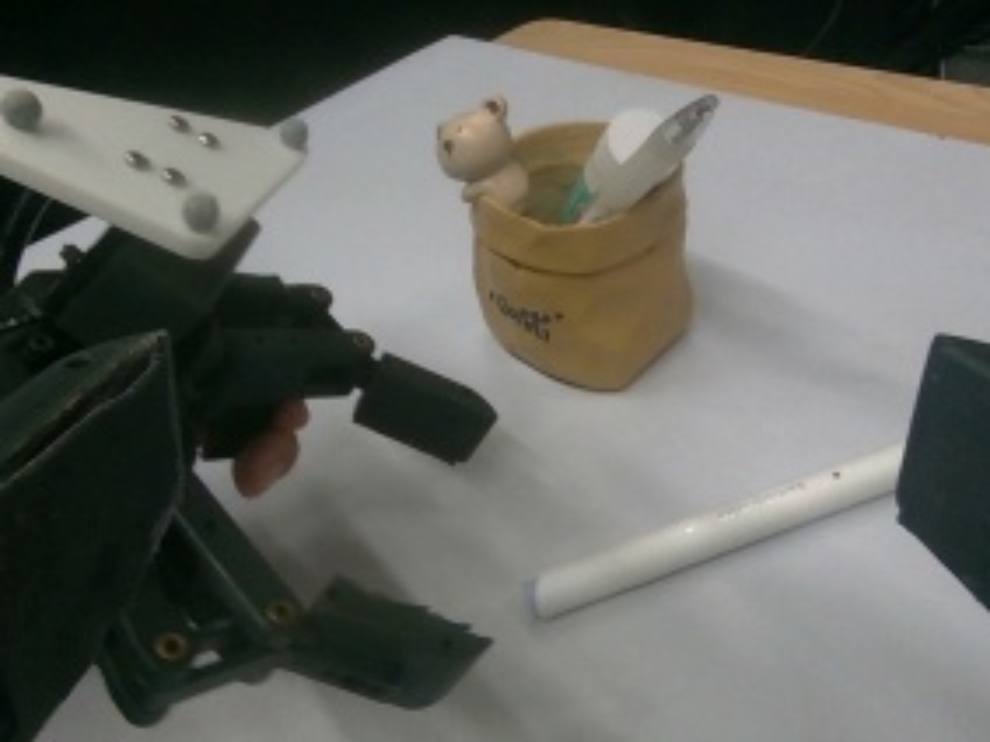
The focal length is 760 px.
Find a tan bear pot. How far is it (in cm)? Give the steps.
Pixel: (582, 285)
Edges: (474, 257), (683, 257)
Apparent span = 683 − 474 = 209 px
True span ≈ 7.6 cm
Distance = focal length × true span / apparent span = 760 × 7.6 / 209 = 27.6 cm
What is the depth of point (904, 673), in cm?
19.0
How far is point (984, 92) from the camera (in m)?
0.428
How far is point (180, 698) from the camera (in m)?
0.145
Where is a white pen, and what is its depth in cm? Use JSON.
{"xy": [862, 481], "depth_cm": 22.3}
